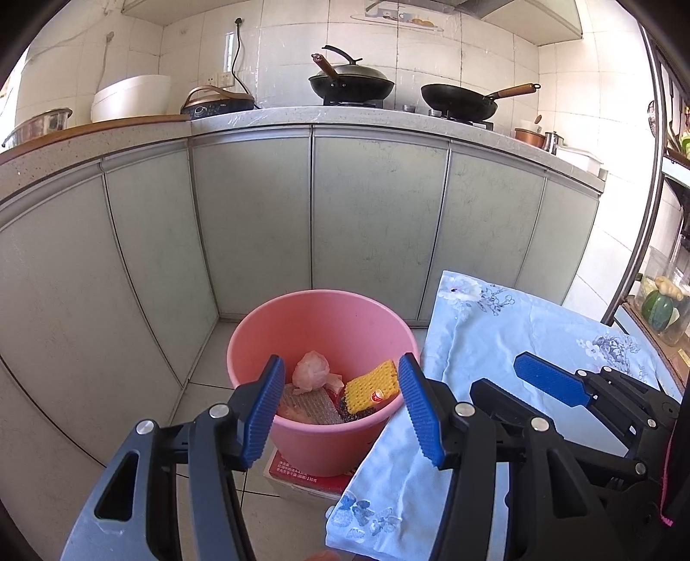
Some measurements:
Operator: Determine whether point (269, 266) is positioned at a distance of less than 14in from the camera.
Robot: no
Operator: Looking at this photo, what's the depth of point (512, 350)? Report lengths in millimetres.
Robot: 311mm
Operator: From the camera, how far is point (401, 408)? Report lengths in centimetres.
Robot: 24.2cm
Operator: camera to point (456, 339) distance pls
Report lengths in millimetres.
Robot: 322mm
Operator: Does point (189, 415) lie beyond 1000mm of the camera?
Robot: no
